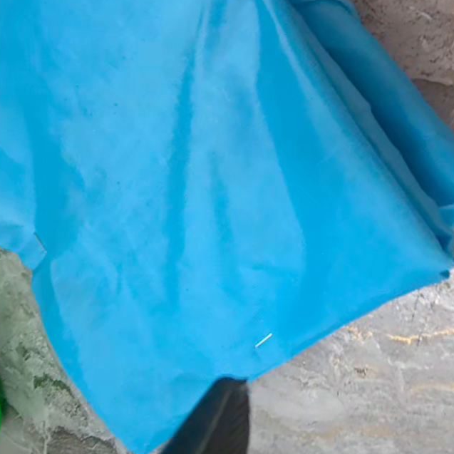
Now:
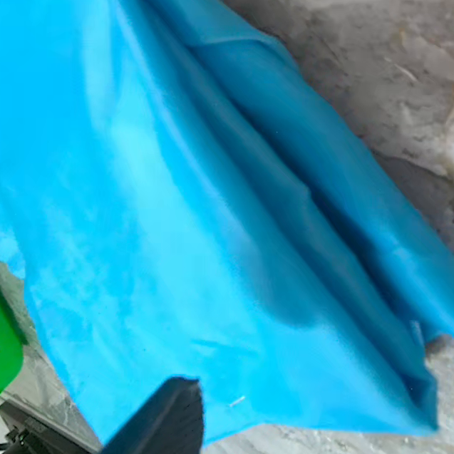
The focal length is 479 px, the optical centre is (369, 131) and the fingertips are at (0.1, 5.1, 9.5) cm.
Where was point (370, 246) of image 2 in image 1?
[411, 146]
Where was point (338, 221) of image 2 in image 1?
[389, 130]
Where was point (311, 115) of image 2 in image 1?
[371, 50]
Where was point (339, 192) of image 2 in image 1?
[389, 106]
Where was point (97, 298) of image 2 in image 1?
[147, 244]
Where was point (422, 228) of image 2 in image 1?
[443, 125]
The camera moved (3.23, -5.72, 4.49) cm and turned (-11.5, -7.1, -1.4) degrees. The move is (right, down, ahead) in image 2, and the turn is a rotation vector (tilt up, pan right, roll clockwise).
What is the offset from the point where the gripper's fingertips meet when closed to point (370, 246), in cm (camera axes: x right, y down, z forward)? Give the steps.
In image 1: (411, 146)
Lens distortion: small
With the camera's turn undone = (411, 146) rotated by (11.5, 7.1, 1.4) degrees = (474, 50)
Parallax in y = 50 - 246 = -196 px
Pixels from centre = 50 - 131 = -81 px
Depth = (focal length * move down - pixels from centre * move ahead) / parallax = (479 * (-5.72) - (-81) * 4.49) / (-196) = (-2739.88 - (-363.69)) / (-196) = -2376.19 / (-196) = 12.1 cm
Right of the camera ≈ 0.0 cm
Down from the camera ≈ 2.7 cm
From the fingertips = (right, down, depth) - fingertips = (0.0, 2.7, 12.1) - (0.1, 5.1, 9.5) = (-0.1, -2.4, 2.6) cm
Between the fingers? no
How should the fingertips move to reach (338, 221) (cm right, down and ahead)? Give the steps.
In image 1: (389, 130)
Lens distortion: small
With the camera's turn undone = (389, 130) rotated by (11.5, 7.1, 1.4) degrees = (452, 33)
Parallax in y = 33 - 221 = -188 px
Pixels from centre = 33 - 131 = -98 px
Depth = (focal length * move down - pixels from centre * move ahead) / parallax = (479 * (-5.72) - (-98) * 4.49) / (-188) = (-2739.88 - (-440.02)) / (-188) = -2299.86 / (-188) = 12.2 cm
Right of the camera ≈ -0.8 cm
Down from the camera ≈ 2.1 cm
From the fingertips = (right, down, depth) - fingertips = (-0.8, 2.1, 12.2) - (0.1, 5.1, 9.5) = (-0.9, -3.0, 2.7) cm
Between the fingers? no
